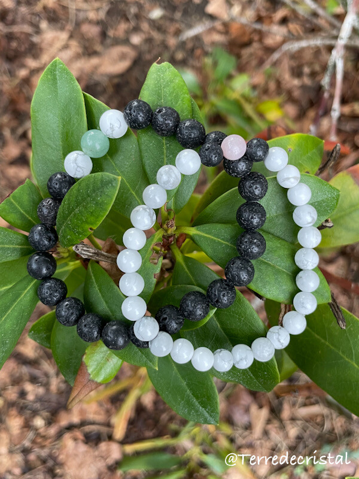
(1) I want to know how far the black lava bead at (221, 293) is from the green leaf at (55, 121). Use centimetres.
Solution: Around 6.8 cm, point to point.
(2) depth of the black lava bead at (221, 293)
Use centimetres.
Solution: That's 16.5 cm.
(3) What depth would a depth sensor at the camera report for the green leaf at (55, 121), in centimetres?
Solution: Looks like 17.0 cm.
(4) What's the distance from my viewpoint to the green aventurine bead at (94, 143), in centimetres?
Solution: It's 16.5 cm away.
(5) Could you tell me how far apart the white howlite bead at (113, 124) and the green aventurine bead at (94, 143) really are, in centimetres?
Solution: They're about 0.8 cm apart.
